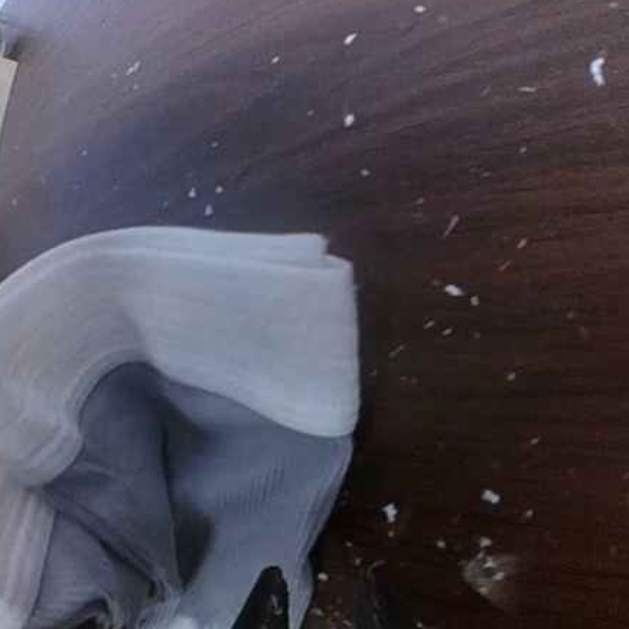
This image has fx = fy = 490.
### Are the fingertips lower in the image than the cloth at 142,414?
Yes.

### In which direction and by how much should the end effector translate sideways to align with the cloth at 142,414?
Maybe 0.047m left.

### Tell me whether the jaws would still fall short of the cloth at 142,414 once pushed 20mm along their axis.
yes

